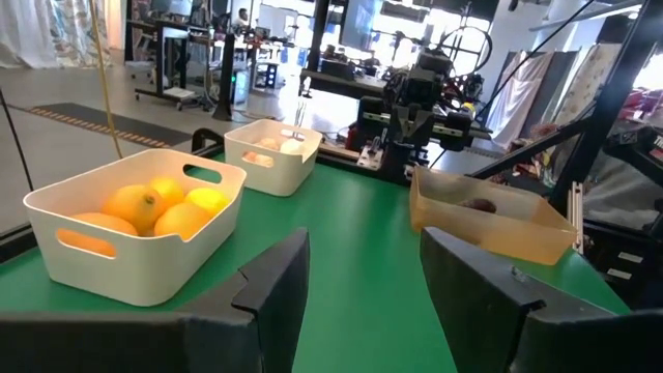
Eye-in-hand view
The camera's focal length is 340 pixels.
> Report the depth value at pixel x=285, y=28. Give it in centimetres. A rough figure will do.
Approximately 431 cm.
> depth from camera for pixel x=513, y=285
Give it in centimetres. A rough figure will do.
7 cm or so.
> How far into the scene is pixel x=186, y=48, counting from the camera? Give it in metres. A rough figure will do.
Estimated at 4.19 m.
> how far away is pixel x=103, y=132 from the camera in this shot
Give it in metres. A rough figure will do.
3.01 m or so.
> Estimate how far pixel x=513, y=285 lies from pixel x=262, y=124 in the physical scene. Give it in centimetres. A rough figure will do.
Close to 68 cm.
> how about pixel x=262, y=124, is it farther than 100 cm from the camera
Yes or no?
no
